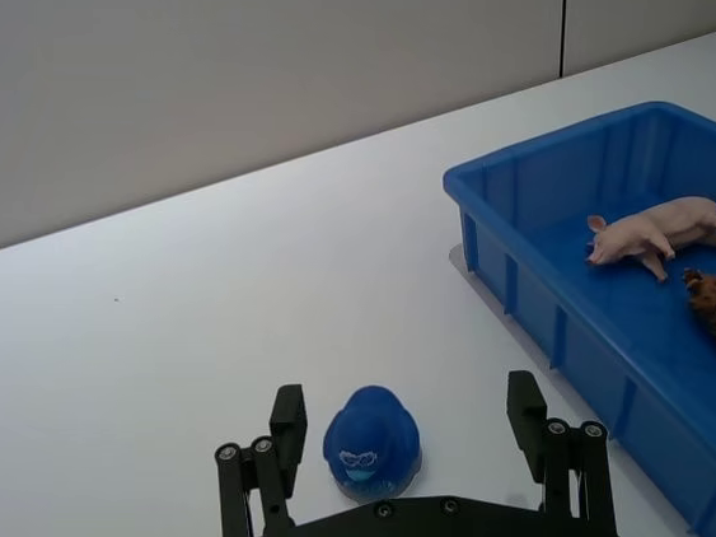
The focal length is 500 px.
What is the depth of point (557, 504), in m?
0.142
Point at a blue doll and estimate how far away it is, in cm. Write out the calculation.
Pixel: (371, 448)
Opposite edges: (337, 483), (408, 412)
Apparent size = √((408 - 337)² + (483 - 412)²) = 100 px
Real size ≈ 4.4 cm
Depth = focal length × real size / apparent size = 500 × 4.4 / 100 = 22.0 cm
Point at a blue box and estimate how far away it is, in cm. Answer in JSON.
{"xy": [697, 416], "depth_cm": 16.4}
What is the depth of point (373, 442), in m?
0.214
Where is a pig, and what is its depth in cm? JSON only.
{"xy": [686, 220], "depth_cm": 30.4}
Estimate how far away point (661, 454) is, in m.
0.203
